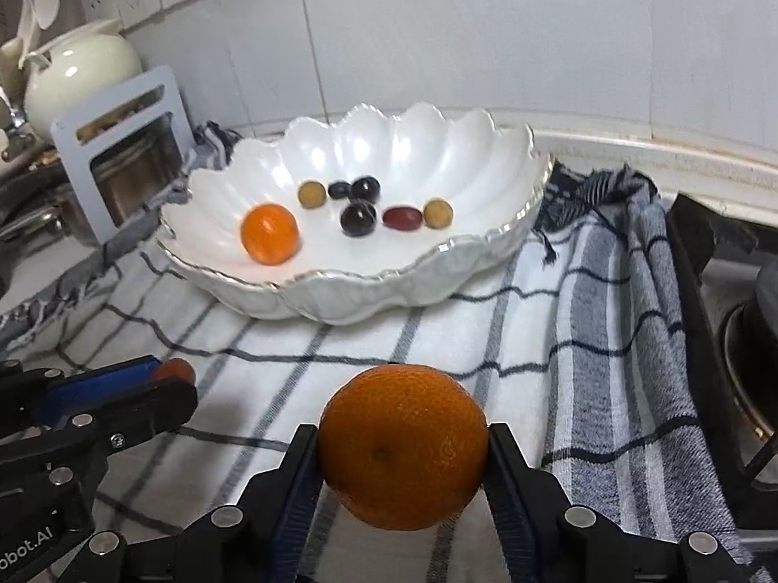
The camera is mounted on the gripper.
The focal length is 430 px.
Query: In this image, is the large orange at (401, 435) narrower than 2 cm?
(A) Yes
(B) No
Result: (B) No
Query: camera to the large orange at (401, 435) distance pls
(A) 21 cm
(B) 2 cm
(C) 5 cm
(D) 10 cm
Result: (D) 10 cm
